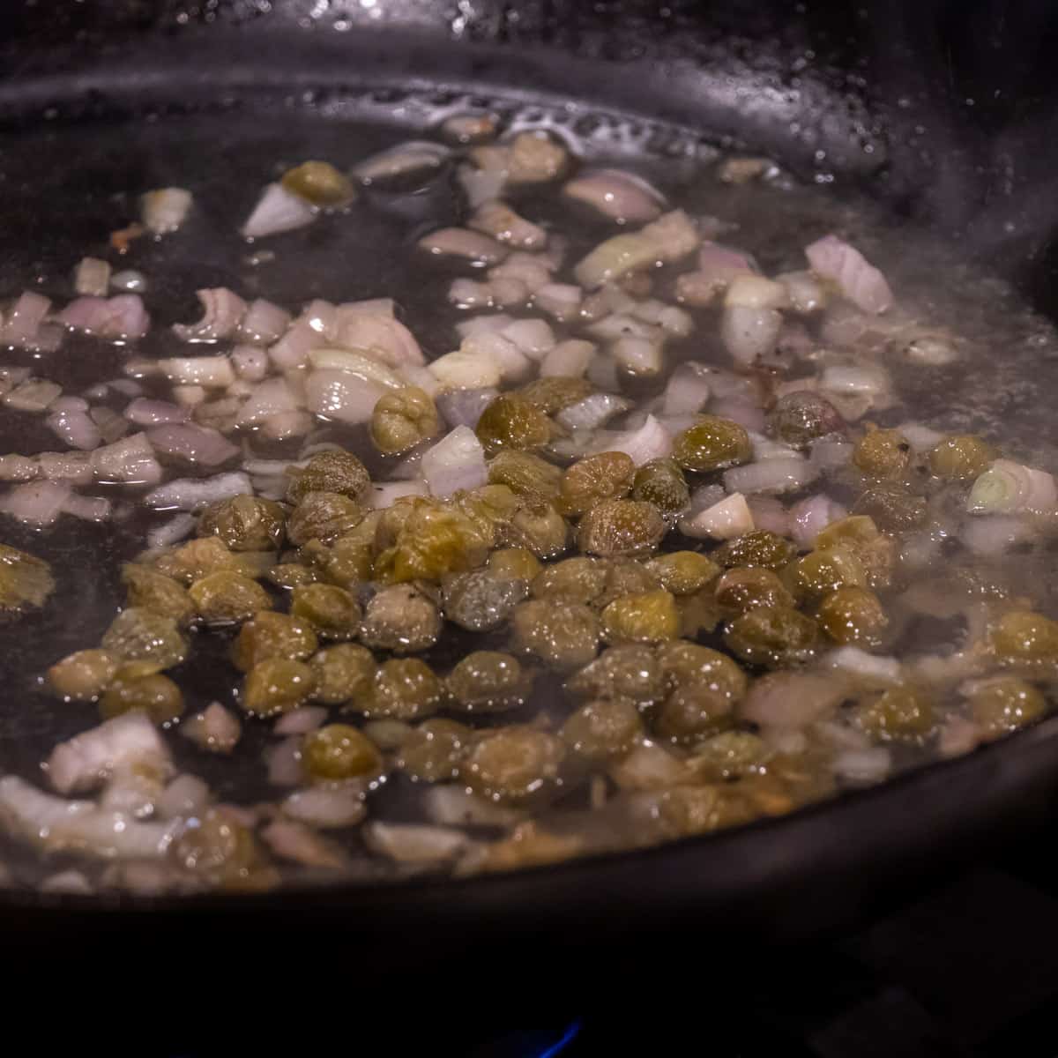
The shallot piece located at x=108, y=753 lies at roughly 18.8 cm from the camera.
From the viewpoint of this photo, the caper located at x=513, y=763 is 18.6 cm away.
From the look of it, the surface at x=577, y=770 is 18.9 cm from the camera.
From the look of it, the surface at x=338, y=637 is 20.2 cm from the camera.
